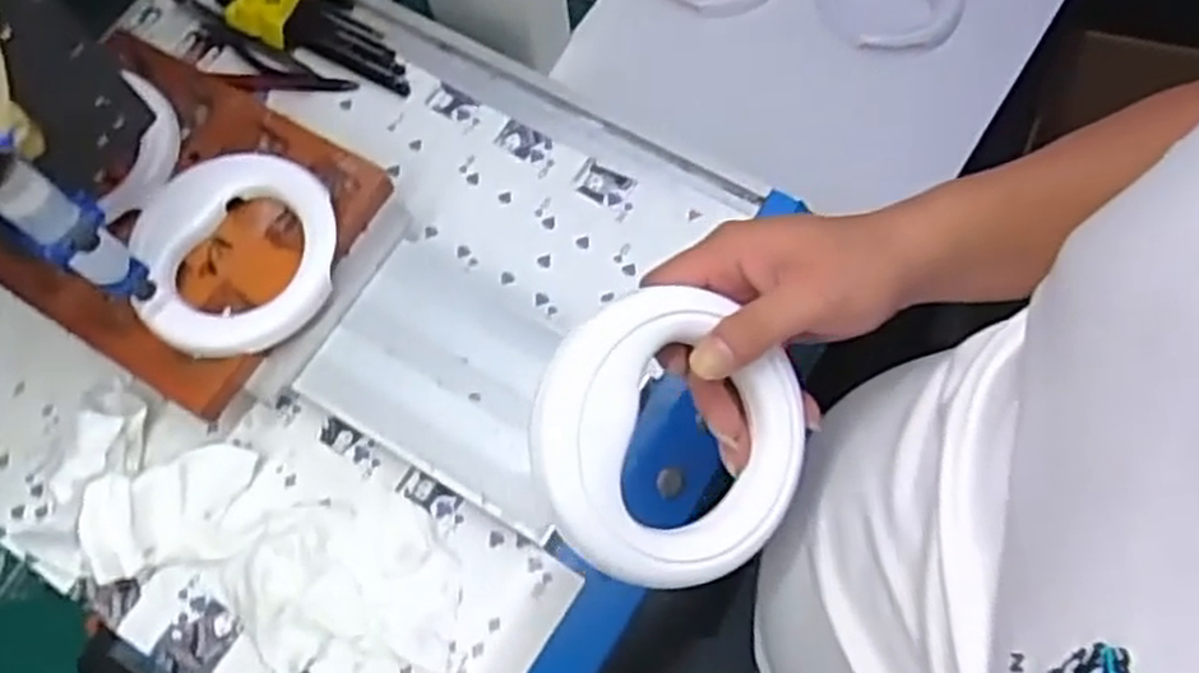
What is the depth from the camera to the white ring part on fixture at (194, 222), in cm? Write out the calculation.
Opposite edges: (128, 243), (337, 243)
Actual size across the view ≈ 13.0 cm
Size in pixels = 337 − 128 = 209 px
Focal length ≈ 930 px
Depth = focal length × actual size / size in pixels = 930 × 13.0 / 209 = 57.8 cm
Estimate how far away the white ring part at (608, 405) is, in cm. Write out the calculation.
Opposite edges: (669, 285), (669, 590)
Actual size across the view ≈ 13.8 cm
Size in pixels = 590 − 285 = 305 px
Depth = focal length × actual size / size in pixels = 930 × 13.8 / 305 = 42.1 cm
